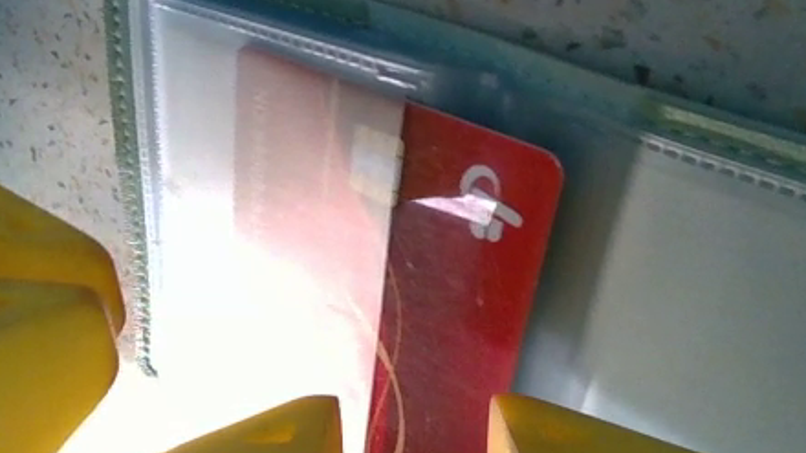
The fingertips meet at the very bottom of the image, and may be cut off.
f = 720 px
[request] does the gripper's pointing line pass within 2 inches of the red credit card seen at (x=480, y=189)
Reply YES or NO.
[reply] YES
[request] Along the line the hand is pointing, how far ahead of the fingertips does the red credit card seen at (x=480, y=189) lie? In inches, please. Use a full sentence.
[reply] The approach-axis offset between the TCP and the red credit card seen at (x=480, y=189) is 0.7 inches.
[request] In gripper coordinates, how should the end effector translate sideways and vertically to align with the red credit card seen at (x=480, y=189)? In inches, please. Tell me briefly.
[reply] Go 0.4 inches right and 1.0 inches up.
